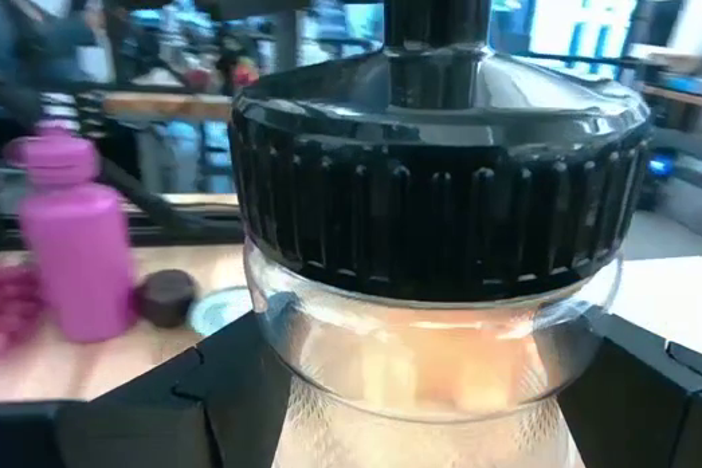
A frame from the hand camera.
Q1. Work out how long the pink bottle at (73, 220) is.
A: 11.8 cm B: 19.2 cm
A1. B

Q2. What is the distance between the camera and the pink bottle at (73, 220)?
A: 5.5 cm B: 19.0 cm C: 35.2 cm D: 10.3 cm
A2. C

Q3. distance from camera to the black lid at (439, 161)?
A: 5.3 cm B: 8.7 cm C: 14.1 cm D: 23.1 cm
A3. A

